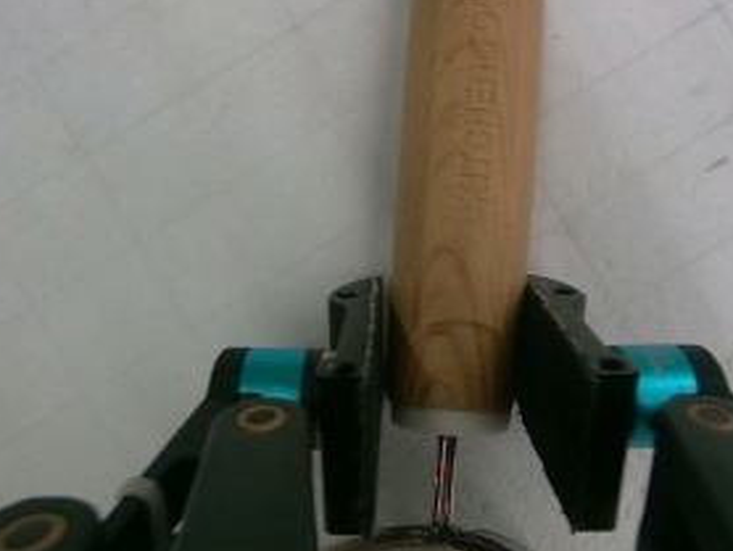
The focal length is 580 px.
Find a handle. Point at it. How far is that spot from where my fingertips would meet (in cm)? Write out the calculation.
Where the fingertips would meet: pixel (434, 336), depth ≈ 11.2 cm
Handle: pixel (470, 125), depth ≈ 8.7 cm
Ahead = object depth - fingertip depth = 8.7 - 11.2 = -2.5 cm
Right of the fingertips ≈ 0.4 cm
Down from the fingertips ≈ -3.3 cm
Total distance = √(ahead² + right² + down²) = √((-2.5)² + 0.4² + (-3.3)²) = 4.2 cm
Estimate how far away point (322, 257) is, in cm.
11.3
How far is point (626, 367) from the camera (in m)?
0.067
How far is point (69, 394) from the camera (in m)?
0.112
